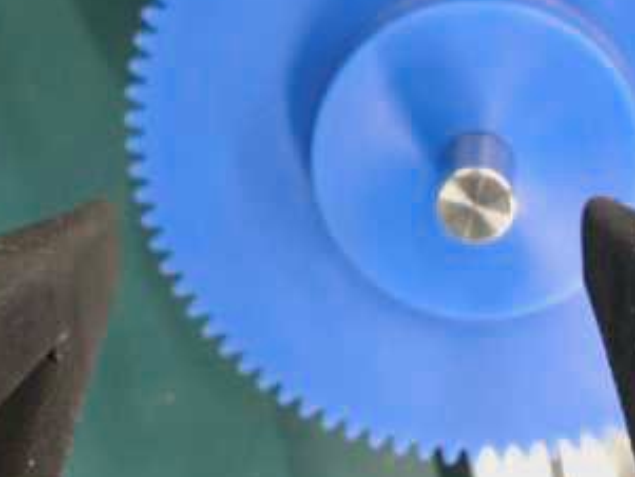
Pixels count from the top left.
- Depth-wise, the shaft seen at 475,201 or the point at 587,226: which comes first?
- The point at 587,226 is nearer the lens.
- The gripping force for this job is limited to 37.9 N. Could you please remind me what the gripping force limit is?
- The gripping force limit is 37.9 N.
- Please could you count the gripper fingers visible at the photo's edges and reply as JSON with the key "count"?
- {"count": 2}
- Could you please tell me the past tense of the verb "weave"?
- Wove
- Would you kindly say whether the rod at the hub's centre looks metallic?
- Yes, the rod at the hub's centre looks like shiny metal.
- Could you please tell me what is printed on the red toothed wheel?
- The toothed wheel is actually blue, and no printing is visible on it.
